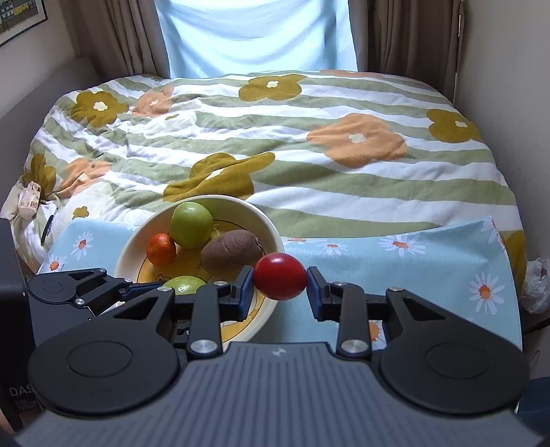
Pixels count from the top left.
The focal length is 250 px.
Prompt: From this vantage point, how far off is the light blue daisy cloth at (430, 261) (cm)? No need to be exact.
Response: 25

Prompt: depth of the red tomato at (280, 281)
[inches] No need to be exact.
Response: 5

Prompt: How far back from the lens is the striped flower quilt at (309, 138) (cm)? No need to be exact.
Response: 72

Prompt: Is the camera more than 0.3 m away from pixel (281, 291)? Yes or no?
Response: no

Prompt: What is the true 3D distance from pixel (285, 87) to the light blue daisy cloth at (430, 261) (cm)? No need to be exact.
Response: 87

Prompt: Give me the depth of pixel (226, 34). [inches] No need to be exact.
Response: 47

